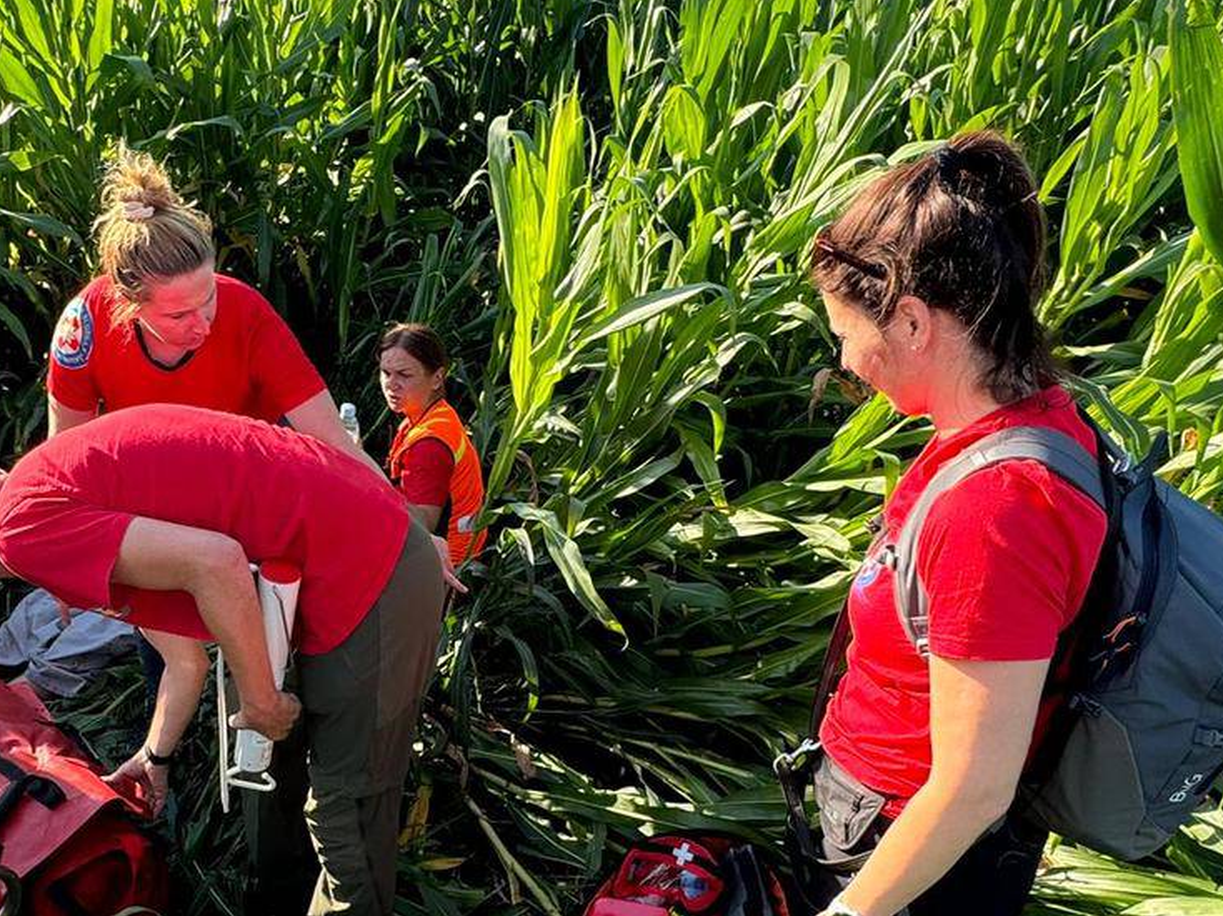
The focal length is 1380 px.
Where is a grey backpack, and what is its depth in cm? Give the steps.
Position in the image: (1132, 652)
Edge pixels: (1062, 433), (1175, 828)
Size in the image = sqrt((1175 - 1062)^2 + (828 - 433)^2) = 411 px
Actual size: about 39.6 cm
Distance from the camera = focal length * actual size / size in the image = 1380 * 39.6 / 411 = 133.0 cm
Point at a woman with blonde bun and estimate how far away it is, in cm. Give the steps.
Position in the image: (175, 325)
Edge pixels: (92, 237), (364, 460)
Size in the image = sqrt((364 - 92)^2 + (460 - 237)^2) = 352 px
Actual size: about 59.5 cm
Distance from the camera = focal length * actual size / size in the image = 1380 * 59.5 / 352 = 233.3 cm
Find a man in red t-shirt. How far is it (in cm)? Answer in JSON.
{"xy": [195, 588], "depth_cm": 176.5}
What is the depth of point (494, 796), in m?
2.37
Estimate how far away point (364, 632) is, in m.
1.91
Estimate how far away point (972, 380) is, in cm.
132.2
